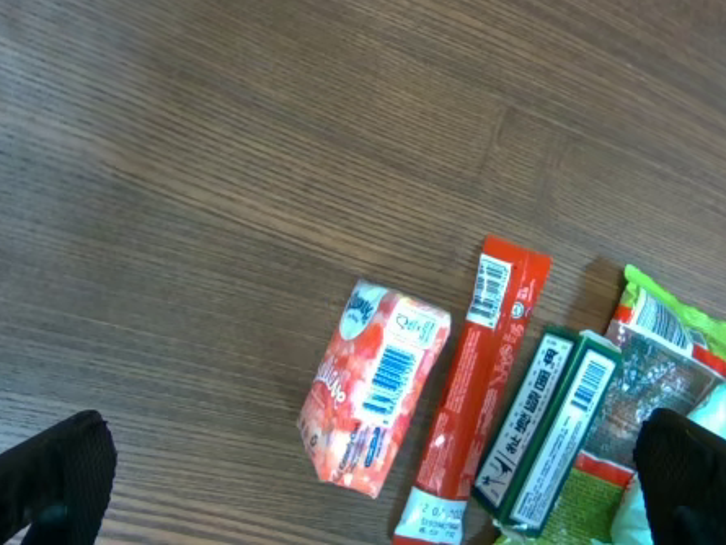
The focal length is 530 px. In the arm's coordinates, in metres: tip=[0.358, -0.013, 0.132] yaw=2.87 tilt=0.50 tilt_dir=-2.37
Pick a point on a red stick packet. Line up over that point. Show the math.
Red stick packet: at (513, 266)
Where the gripper would land: (289, 318)
Error right in the picture ≈ 0.105 m
Error up in the picture ≈ 0.023 m
Picture right, in the arm's axes = (cos(yaw), sin(yaw)) = (cos(2.87), sin(2.87)) = (-0.963, 0.268)
Picture up, in the arm's axes = (-sin(yaw), cos(yaw)) = (-0.268, -0.963)
Move = error right × picture right + error up × picture up = 0.105 × (-0.963, 0.268) + 0.023 × (-0.268, -0.963) = (-0.107, 0.006) m
Goal = tip + move = (0.358, -0.013) + (-0.107, 0.006) = (0.251, -0.007) m
Distance to move = √((-0.107)² + 0.006²) = 0.107 m
Lined up before the move (within 0.02 m)? 0.107 ≥ 0.02, so no
